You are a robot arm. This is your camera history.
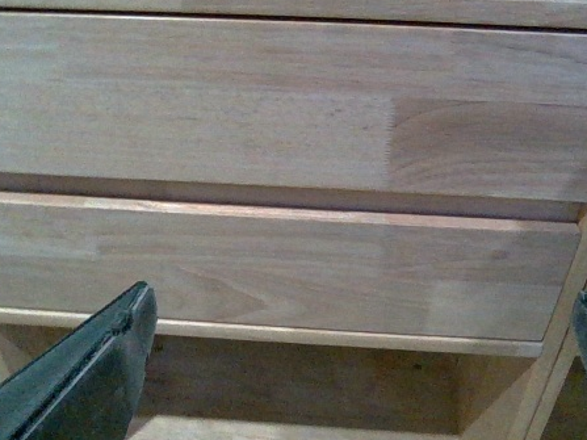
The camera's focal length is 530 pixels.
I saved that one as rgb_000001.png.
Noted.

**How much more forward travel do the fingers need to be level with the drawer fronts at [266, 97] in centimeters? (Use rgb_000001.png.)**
29.3 cm

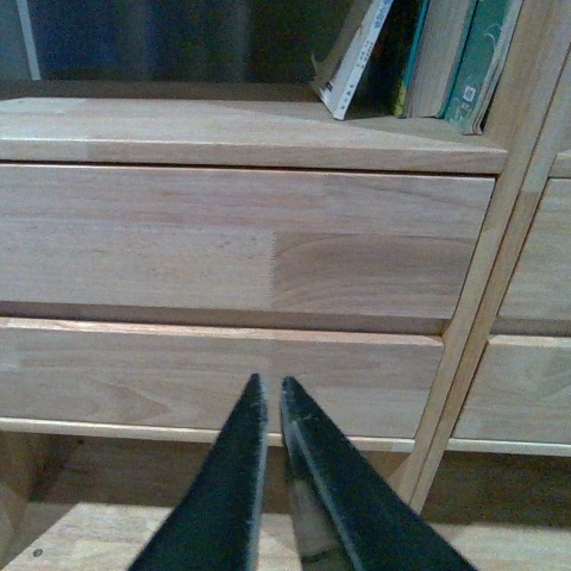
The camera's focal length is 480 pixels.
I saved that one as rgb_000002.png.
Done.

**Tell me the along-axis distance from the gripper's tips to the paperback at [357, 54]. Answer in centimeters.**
38.0 cm

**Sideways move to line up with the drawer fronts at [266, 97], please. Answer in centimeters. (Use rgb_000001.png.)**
4.5 cm left

